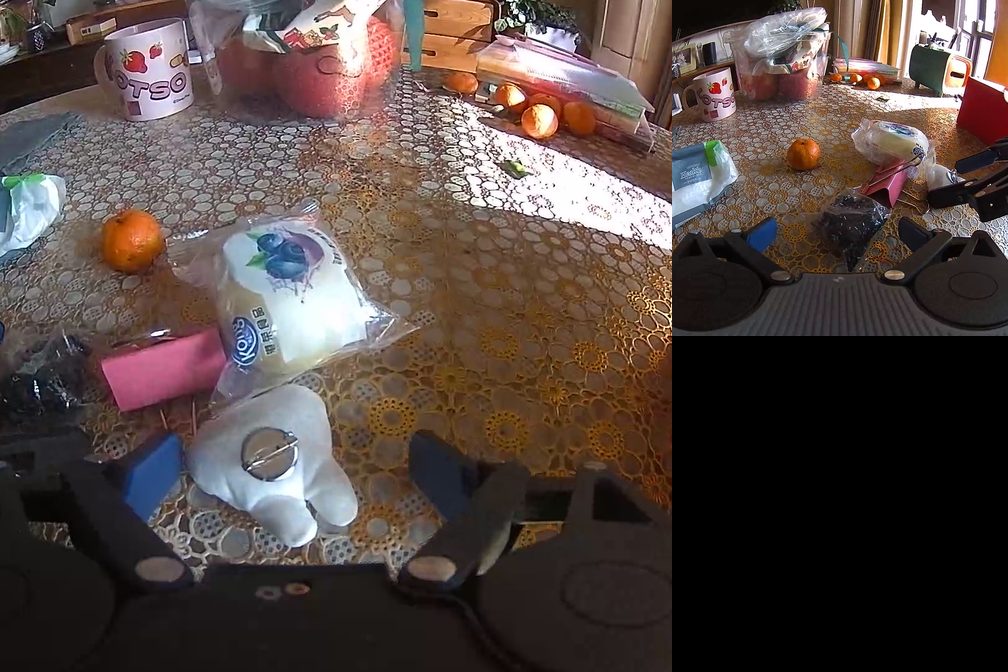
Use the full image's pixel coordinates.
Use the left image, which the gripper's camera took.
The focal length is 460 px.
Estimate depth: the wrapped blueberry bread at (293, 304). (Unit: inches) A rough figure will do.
7 in.

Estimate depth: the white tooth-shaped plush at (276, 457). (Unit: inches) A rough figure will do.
6 in.

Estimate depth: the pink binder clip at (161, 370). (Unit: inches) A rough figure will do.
7 in.

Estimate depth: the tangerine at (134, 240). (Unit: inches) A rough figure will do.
9 in.

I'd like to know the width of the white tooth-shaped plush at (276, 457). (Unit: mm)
Best guess: 42 mm.

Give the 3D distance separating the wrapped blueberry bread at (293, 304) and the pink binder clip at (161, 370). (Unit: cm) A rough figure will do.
Just about 6 cm.

